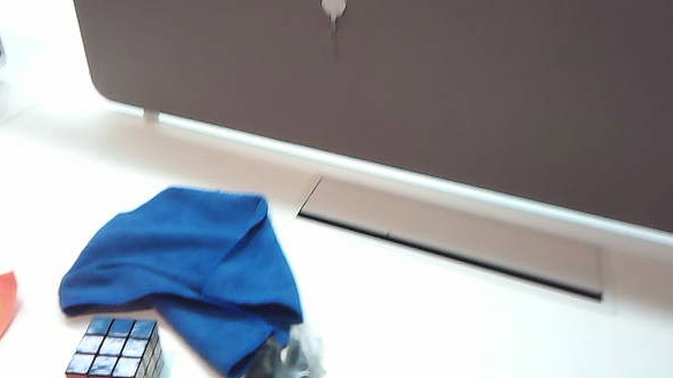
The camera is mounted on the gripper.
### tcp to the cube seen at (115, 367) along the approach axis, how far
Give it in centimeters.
About 20.6 centimeters along the axis.

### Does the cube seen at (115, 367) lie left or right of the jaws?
The cube seen at (115, 367)? left.

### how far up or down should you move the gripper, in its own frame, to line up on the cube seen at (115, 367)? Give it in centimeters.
Move the gripper 29.8 centimeters down.

